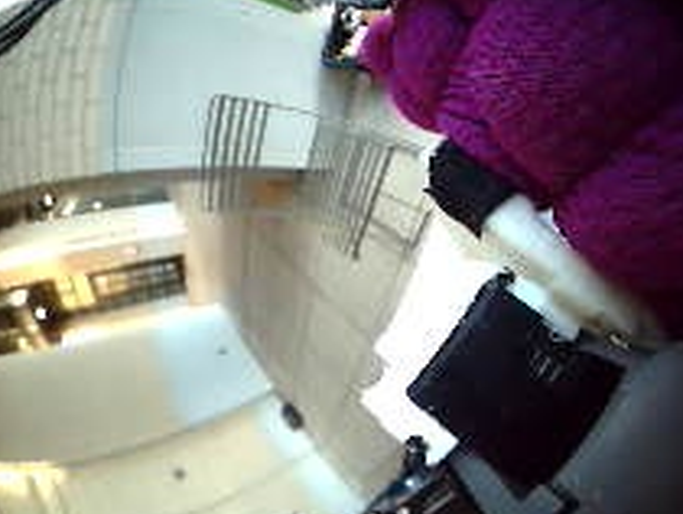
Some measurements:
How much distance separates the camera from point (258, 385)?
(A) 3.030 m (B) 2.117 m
A
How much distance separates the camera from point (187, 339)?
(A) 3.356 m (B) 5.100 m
A
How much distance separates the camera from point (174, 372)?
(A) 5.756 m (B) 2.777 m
B
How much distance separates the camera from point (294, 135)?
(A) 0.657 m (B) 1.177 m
B
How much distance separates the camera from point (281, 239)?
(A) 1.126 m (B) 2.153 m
B
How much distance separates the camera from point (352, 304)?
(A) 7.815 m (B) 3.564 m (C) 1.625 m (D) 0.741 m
C
